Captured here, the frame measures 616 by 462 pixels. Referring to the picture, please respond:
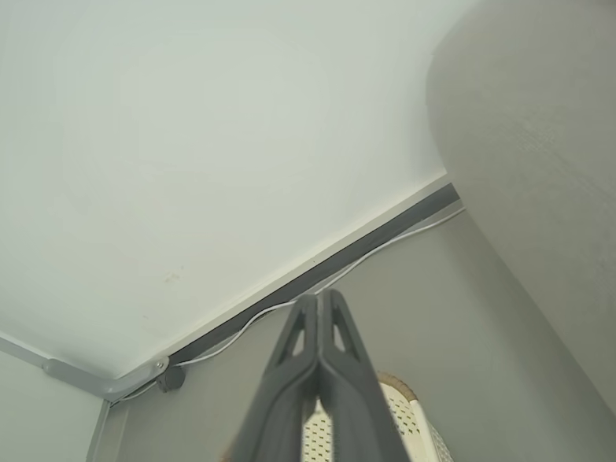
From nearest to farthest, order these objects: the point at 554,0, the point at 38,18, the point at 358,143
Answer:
the point at 554,0, the point at 38,18, the point at 358,143

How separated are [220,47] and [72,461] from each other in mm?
875

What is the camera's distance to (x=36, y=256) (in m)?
0.73

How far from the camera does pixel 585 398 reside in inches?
16.32

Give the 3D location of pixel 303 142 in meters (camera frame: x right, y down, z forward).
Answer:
(-0.009, -0.147, 0.663)

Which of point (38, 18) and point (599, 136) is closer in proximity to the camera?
point (599, 136)

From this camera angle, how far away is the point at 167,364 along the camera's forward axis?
2.946 ft

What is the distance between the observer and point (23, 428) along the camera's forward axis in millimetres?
750

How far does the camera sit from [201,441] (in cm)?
74.5

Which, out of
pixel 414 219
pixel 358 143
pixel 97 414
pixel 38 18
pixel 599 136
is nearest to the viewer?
pixel 599 136

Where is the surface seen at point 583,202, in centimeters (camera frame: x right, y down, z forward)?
(15.7, -1.6, 21.9)

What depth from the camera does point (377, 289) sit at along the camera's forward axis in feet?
2.38

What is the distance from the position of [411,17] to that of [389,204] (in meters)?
0.31

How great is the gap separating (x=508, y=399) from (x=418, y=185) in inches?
16.07

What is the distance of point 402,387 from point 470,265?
31.7cm

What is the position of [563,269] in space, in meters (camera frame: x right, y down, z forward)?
(0.168, 0.025, 0.249)

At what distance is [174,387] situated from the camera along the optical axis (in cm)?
89.6

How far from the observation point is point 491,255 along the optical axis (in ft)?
2.05

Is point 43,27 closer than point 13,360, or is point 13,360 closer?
point 43,27

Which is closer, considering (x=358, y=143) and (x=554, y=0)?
(x=554, y=0)

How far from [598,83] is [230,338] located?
32.80 inches

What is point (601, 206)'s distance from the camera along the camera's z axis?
0.679 ft

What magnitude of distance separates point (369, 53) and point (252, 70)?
17.3 cm
